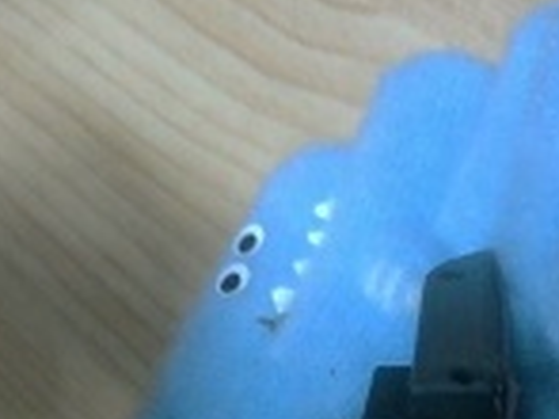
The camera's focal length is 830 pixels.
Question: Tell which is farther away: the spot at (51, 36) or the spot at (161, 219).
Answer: spot at (51, 36)

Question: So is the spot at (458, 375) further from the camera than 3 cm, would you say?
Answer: yes

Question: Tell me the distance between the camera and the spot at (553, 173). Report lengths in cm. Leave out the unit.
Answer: 7.6

